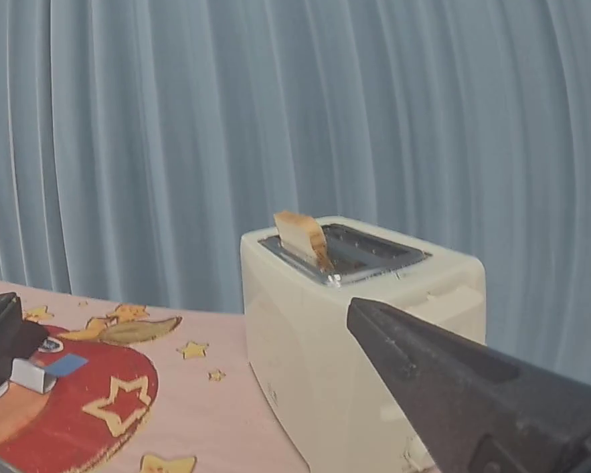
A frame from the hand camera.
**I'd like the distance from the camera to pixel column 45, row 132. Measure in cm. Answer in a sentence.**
Pixel column 45, row 132 lies at roughly 99.2 cm from the camera.

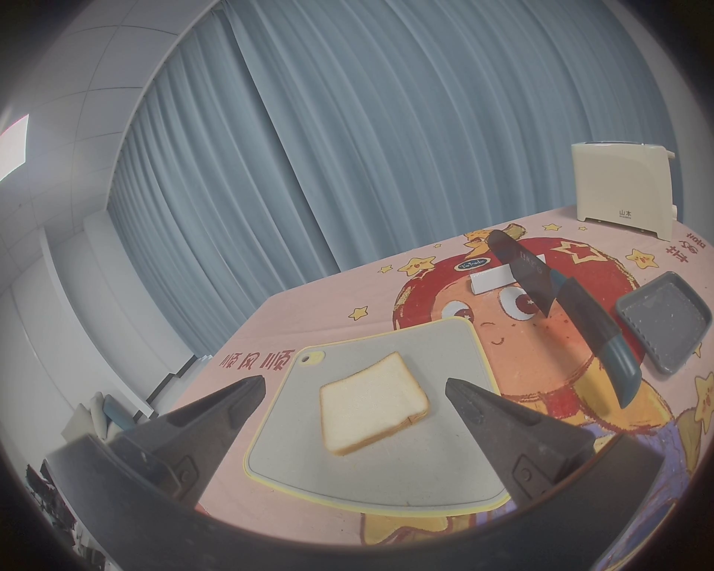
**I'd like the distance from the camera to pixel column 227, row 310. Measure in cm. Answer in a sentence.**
Pixel column 227, row 310 lies at roughly 157.5 cm from the camera.

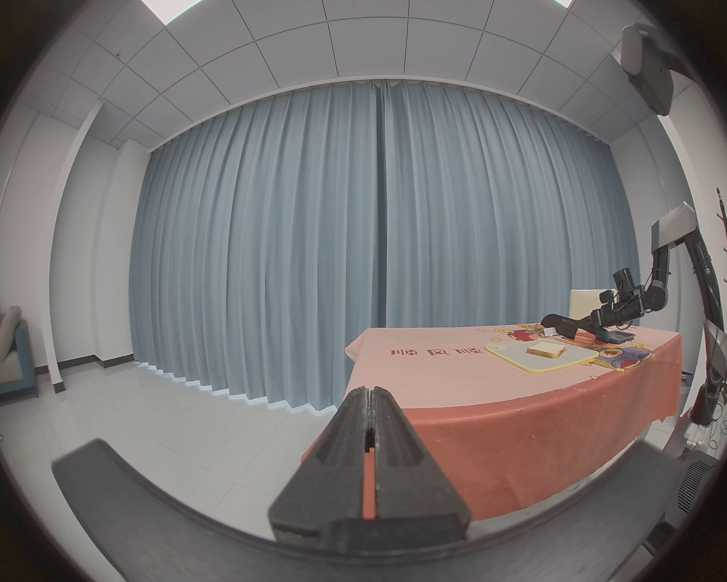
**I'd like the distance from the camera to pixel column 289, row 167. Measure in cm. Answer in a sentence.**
Pixel column 289, row 167 lies at roughly 117.0 cm from the camera.

